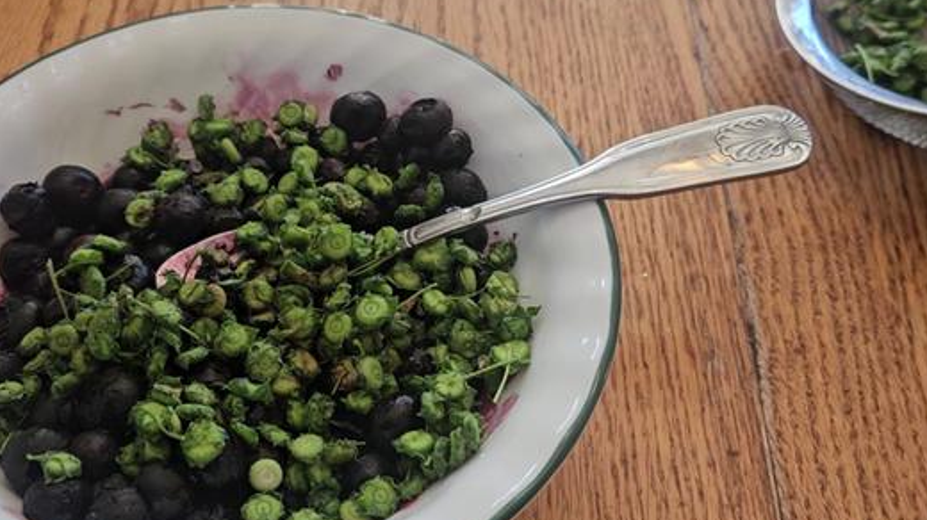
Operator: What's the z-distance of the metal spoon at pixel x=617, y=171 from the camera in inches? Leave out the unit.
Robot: 14.0
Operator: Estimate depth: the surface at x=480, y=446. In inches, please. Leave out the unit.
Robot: 12.7
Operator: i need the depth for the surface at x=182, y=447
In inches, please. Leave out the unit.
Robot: 12.7
